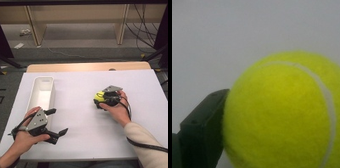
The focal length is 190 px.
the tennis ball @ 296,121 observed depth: 5.6cm
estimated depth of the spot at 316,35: 18.5cm
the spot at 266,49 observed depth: 17.7cm
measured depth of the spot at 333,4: 21.8cm
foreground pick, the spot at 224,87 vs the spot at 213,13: the spot at 224,87
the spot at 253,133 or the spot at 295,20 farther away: the spot at 295,20
